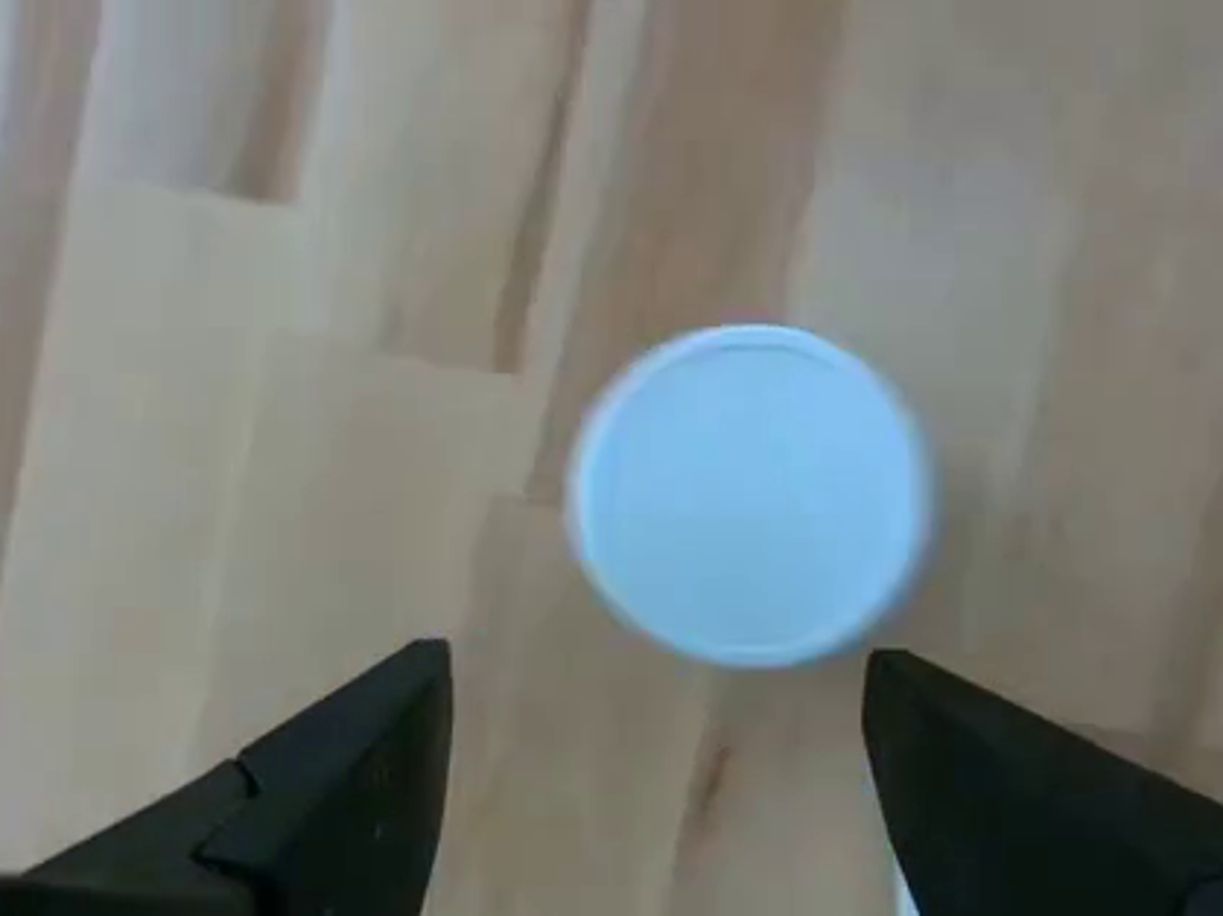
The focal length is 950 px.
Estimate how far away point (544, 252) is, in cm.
16.7
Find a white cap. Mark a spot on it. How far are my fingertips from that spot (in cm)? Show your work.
Where the fingertips would meet: at (675, 699), depth ≈ 11.0 cm
White cap: at (751, 465), depth ≈ 9.5 cm
Ahead = object depth - fingertip depth = 9.5 - 11.0 = -1.5 cm
Right of the fingertips ≈ 0.6 cm
Down from the fingertips ≈ -2.6 cm
Total distance = √(ahead² + right² + down²) = √((-1.5)² + 0.6² + (-2.6)²) = 3.1 cm
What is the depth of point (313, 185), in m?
0.171
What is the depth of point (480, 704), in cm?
17.0
